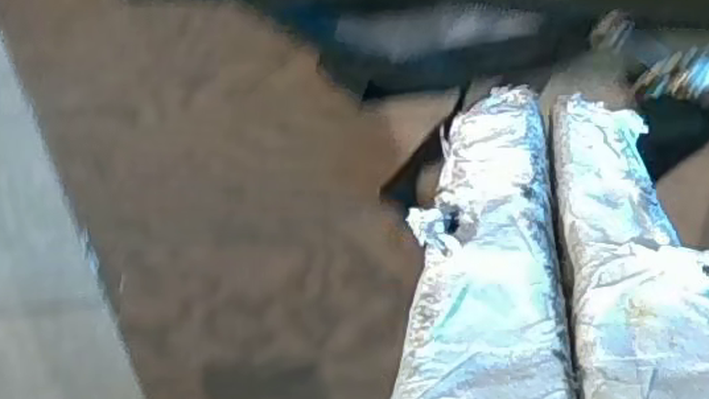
the spot at pixel (391,206) range from camera - 55.0 cm
Euclidean the spot at pixel (391,206)–the spot at pixel (40,181) - 37.1 cm
farther from viewpoint the spot at pixel (280,62) vs the spot at pixel (190,209) - the spot at pixel (190,209)
more distant of the spot at pixel (40,181) / the spot at pixel (182,49) - the spot at pixel (40,181)
the spot at pixel (168,97) distance to camera - 64.3 cm
depth of the spot at pixel (19,223) - 82.2 cm
the spot at pixel (168,97) distance from the spot at pixel (280,62) - 11.7 cm
distance from the spot at pixel (182,49) to the spot at pixel (190,209) - 12.4 cm
